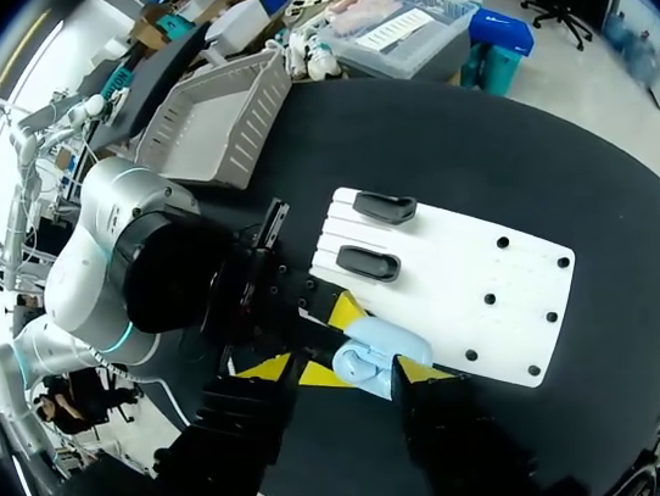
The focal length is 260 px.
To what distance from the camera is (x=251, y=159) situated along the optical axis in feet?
1.191

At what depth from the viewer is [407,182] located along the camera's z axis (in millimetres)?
283

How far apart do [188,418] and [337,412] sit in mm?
322

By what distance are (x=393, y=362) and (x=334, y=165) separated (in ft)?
0.881

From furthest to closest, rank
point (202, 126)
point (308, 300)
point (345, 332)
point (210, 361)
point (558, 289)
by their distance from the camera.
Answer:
point (202, 126) → point (210, 361) → point (558, 289) → point (308, 300) → point (345, 332)

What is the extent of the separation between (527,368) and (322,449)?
10.68 inches

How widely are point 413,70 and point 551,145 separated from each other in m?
0.353

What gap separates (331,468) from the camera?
0.823 ft

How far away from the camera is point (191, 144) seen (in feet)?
1.537

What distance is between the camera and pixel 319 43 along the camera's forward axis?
59.8 centimetres

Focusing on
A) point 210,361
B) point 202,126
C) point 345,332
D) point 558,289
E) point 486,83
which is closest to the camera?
point 345,332

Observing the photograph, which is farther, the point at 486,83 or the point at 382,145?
the point at 486,83

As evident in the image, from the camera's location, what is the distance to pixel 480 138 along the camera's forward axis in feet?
0.848

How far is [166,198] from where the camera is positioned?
18.2 cm

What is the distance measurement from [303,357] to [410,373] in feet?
0.263

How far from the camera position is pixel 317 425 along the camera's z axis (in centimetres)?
27.0

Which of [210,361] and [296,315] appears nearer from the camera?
[296,315]

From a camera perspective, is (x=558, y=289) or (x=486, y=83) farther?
(x=486, y=83)

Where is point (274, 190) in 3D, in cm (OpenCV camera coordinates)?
(-7.8, -8.1, 35.1)

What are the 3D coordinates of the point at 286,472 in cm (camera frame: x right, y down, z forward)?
(-7.1, 33.2, 27.1)

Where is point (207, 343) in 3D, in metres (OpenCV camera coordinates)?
(-0.092, 0.069, 0.166)

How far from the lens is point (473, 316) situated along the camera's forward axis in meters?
0.225

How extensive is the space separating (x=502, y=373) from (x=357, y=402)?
0.550 feet
